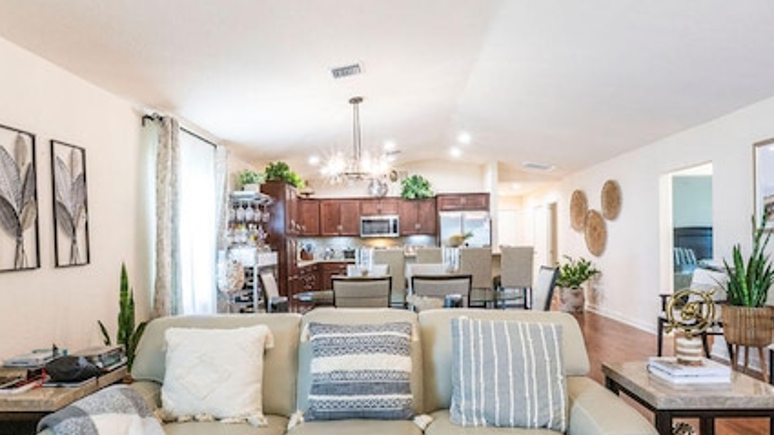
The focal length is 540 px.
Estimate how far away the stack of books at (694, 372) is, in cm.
220.9
